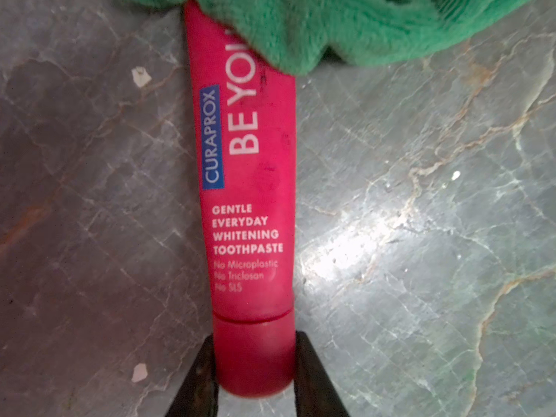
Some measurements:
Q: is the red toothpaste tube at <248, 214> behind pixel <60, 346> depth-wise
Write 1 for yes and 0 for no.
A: 0
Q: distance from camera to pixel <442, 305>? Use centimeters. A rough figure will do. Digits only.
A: 12
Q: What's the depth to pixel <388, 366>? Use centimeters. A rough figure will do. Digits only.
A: 12
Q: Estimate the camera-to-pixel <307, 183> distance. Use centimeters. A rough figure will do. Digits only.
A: 11
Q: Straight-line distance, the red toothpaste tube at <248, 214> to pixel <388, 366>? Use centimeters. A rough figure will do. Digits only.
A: 10
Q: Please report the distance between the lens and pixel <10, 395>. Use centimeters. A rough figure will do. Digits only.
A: 10
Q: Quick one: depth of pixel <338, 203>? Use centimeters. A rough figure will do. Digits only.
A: 11
